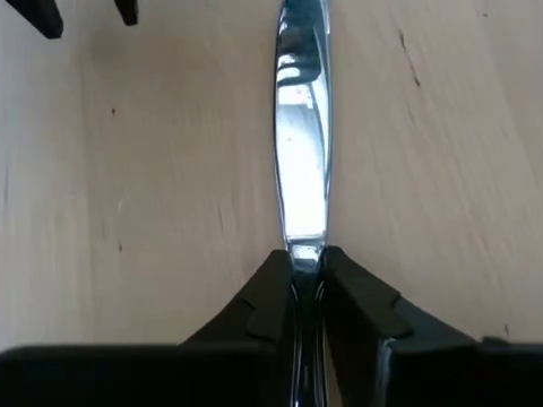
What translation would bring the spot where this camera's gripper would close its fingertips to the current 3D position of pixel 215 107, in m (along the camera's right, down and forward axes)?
(-0.029, -0.047, 0.003)

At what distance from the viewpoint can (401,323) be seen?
2.40 inches

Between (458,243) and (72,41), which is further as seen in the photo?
(72,41)

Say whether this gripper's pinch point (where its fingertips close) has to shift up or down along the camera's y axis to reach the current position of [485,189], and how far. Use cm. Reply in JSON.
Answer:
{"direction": "up", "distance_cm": 2.2}

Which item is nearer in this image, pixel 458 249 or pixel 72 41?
pixel 458 249

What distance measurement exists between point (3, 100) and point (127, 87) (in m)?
0.042

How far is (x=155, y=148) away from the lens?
111 mm

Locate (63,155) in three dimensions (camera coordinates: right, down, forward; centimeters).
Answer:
(-6.4, -1.5, 11.3)

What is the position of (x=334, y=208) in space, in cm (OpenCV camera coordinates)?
(1.8, 0.1, 10.3)

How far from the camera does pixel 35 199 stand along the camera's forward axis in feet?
0.365

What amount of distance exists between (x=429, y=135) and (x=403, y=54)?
2.6 centimetres

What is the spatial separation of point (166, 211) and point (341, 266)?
0.052 meters

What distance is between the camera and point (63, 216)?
11.0 centimetres

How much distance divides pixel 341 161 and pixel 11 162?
10.2 centimetres

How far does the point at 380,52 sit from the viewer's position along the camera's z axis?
111mm

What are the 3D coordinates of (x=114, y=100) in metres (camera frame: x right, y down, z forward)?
(-0.049, -0.033, 0.115)

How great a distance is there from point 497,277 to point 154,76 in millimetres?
116

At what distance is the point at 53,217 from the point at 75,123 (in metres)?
0.030

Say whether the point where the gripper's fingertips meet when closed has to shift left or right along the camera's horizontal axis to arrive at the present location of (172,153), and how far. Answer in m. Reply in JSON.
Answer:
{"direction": "left", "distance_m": 0.041}

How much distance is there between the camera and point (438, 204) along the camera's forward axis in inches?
3.97

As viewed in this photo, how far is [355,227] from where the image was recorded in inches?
4.01

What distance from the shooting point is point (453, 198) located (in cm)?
10.1

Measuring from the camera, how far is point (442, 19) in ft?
0.364

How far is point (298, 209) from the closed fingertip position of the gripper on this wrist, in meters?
0.019
